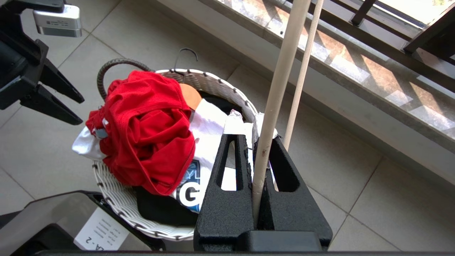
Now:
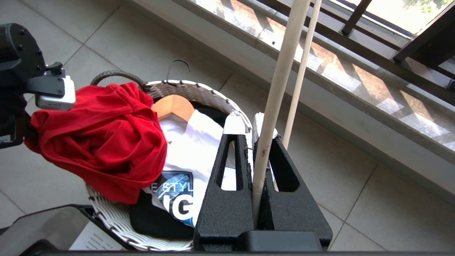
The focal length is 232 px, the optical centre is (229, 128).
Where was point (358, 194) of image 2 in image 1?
[363, 187]
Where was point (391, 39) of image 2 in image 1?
[402, 29]
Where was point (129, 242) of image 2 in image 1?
[137, 227]
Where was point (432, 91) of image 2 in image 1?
[443, 83]
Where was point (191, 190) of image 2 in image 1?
[198, 177]
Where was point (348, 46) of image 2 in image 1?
[358, 36]
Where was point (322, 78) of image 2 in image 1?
[330, 69]
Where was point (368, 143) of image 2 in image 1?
[375, 136]
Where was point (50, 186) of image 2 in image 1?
[58, 173]
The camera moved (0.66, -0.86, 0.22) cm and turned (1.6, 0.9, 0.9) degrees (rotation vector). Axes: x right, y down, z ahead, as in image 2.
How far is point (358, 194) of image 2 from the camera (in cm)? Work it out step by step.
Match in image 1: (363, 187)
Lens distortion: small
With the camera's turn undone = (363, 187) rotated by (-1.6, -0.9, -0.9) degrees = (360, 191)
Parallax in y = 191 − 194 = -3 px, too small to triangulate
Depth by eye ≈ 74.8 cm
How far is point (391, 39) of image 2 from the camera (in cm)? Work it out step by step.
Match in image 1: (402, 29)
Lens distortion: small
With the camera's turn undone = (402, 29) rotated by (-1.6, -0.9, -0.9) degrees = (393, 35)
Parallax in y = 35 − 39 = -4 px, too small to triangulate
Depth by eye ≈ 53.0 cm
